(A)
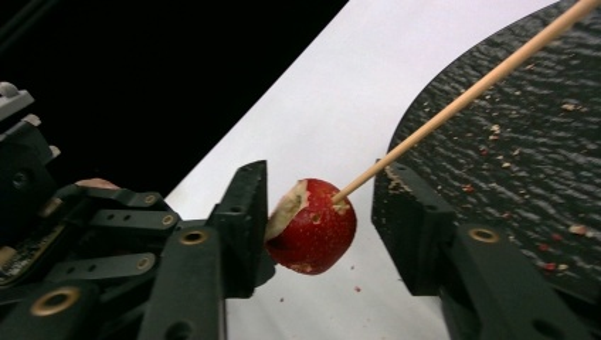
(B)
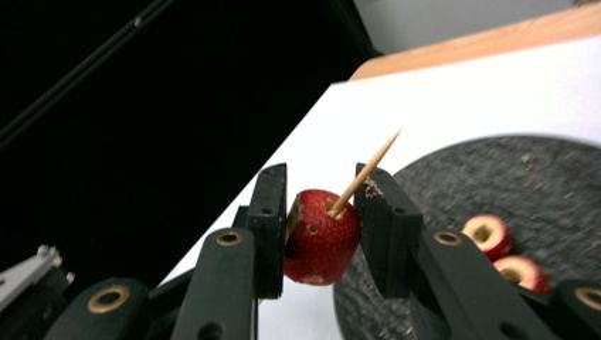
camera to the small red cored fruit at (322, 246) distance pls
8.7 cm
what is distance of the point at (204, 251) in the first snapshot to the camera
6.1 cm
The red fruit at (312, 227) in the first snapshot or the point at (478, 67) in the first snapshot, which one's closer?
the red fruit at (312, 227) in the first snapshot
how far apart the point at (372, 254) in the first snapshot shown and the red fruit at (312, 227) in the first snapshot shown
11.4 cm
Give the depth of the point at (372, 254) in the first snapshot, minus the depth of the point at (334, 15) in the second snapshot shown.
-97.2 cm
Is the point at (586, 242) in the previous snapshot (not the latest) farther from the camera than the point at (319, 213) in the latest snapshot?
yes
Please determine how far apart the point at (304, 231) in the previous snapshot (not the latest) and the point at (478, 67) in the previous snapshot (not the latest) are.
18.1 cm
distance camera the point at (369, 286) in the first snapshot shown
17.6 cm
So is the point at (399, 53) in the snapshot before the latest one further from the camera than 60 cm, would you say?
no
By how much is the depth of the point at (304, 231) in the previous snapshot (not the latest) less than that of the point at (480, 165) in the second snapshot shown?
15.7 cm
